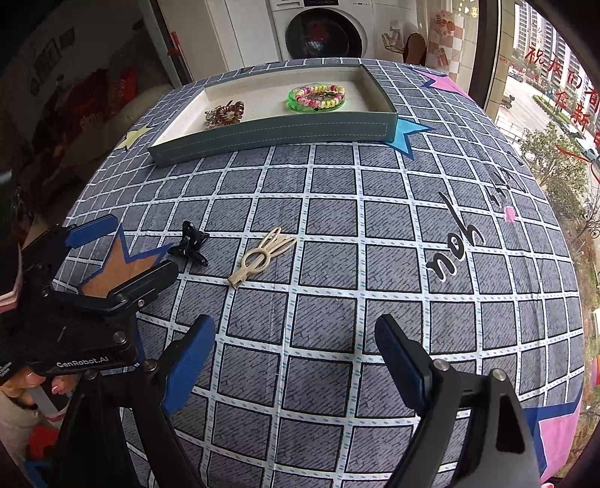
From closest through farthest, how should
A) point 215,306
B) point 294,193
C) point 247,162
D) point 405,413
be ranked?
point 405,413, point 215,306, point 294,193, point 247,162

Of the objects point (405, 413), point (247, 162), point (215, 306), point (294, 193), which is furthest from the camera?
point (247, 162)

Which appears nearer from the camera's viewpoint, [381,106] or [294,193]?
[294,193]

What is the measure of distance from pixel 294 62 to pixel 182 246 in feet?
1.692

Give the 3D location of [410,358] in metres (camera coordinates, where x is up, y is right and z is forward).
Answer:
(-0.039, 0.044, 0.074)

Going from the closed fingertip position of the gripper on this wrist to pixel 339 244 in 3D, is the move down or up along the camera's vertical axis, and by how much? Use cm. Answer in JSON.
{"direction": "up", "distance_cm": 4.4}

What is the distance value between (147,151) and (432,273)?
410mm

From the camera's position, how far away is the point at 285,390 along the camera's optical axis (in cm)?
11.8

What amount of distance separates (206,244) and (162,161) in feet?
0.529

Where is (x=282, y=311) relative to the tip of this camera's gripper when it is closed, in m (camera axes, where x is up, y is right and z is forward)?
(0.003, -0.008, 0.012)

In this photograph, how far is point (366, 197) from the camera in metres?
0.173

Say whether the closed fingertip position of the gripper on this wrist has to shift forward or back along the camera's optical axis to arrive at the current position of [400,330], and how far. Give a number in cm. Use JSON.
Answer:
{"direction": "back", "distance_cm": 3.8}

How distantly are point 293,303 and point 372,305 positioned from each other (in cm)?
4.9

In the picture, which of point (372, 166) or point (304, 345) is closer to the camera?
point (304, 345)

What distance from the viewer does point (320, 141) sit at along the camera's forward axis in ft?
0.713

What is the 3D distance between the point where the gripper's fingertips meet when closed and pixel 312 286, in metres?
0.026

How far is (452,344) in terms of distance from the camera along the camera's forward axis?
0.112 meters

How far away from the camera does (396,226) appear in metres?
0.157

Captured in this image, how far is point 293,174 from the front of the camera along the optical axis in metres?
0.198

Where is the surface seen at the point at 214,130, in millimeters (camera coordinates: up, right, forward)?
(132, -83, 206)

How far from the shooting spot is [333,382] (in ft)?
0.384

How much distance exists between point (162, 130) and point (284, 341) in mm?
306

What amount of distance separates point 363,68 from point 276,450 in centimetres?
46.6

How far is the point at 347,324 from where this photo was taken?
0.131m

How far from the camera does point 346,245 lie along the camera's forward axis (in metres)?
0.157

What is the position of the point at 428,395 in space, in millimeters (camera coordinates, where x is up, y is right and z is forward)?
(-47, 46, 58)

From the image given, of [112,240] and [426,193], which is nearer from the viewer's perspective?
[426,193]
